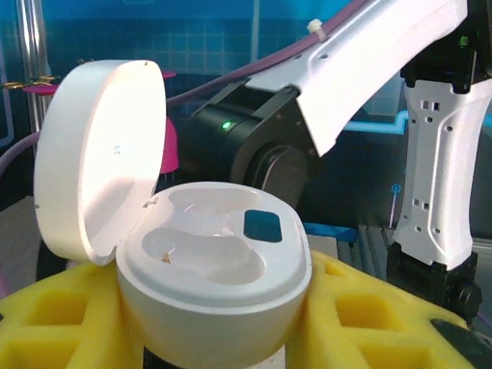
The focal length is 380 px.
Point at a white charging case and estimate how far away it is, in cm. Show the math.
Location: (213, 278)
Edges: (51, 102), (281, 345)
Apparent size = sqrt((281 - 51)^2 + (345 - 102)^2) = 335 px
Physical size ≈ 6.2 cm
Depth = focal length * physical size / apparent size = 380 * 6.2 / 335 = 7.0 cm
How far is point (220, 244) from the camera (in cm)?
7.4
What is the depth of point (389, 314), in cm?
6.5
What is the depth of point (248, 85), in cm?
25.4
